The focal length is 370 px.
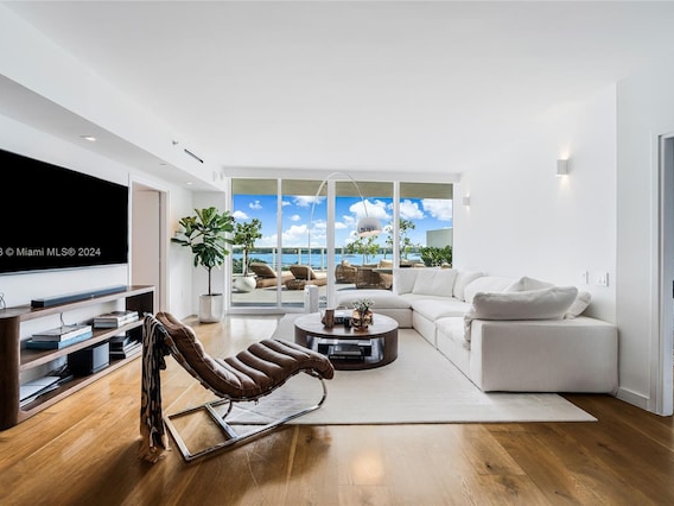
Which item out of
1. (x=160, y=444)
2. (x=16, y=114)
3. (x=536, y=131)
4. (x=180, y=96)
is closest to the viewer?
(x=160, y=444)

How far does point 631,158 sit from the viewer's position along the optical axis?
2.95m

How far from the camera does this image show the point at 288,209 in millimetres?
6794

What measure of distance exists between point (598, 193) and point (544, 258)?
3.29 ft

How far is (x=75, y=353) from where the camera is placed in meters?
3.26

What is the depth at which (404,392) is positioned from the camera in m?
3.02

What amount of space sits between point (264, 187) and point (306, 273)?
68.4 inches

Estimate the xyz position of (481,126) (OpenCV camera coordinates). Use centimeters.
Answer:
(162, -142, 425)

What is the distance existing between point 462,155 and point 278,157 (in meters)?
2.73

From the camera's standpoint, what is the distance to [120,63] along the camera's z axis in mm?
2726

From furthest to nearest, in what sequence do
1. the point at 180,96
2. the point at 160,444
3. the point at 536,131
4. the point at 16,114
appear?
the point at 536,131
the point at 180,96
the point at 16,114
the point at 160,444

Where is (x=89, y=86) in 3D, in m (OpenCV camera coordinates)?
(-1.85, -1.25, 2.76)

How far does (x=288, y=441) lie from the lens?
2.28 meters

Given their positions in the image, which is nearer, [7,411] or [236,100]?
[7,411]

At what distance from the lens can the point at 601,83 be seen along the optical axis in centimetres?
316

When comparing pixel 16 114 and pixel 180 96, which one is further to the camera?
pixel 180 96

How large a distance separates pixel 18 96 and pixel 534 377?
13.6 feet

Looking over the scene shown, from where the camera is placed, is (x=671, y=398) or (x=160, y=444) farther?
(x=671, y=398)

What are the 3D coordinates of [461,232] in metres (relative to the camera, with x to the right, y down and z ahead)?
(2.19, -0.37, 6.69)

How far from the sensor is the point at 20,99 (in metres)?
2.35

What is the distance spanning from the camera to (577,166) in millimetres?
3637

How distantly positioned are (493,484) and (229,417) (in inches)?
65.0

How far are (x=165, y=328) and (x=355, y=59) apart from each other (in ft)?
7.30
